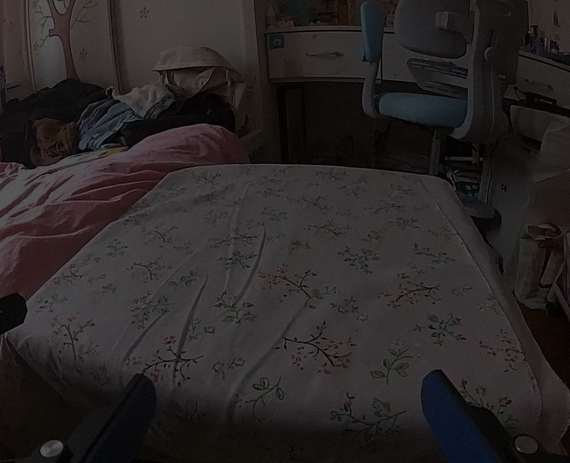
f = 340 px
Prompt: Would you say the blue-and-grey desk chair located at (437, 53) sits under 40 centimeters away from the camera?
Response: no

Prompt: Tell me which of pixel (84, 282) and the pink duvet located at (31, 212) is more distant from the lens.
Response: the pink duvet located at (31, 212)

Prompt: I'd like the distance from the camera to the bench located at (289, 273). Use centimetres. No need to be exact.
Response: 32 centimeters

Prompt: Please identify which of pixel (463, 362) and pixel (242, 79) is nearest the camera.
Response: pixel (463, 362)

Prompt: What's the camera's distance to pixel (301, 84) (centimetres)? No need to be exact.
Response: 158 centimeters

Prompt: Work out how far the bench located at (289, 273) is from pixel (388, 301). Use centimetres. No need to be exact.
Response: 10 centimeters

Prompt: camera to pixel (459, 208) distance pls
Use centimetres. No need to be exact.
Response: 44 centimeters

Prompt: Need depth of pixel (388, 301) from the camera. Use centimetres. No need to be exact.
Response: 27 centimeters

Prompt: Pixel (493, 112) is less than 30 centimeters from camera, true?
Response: no

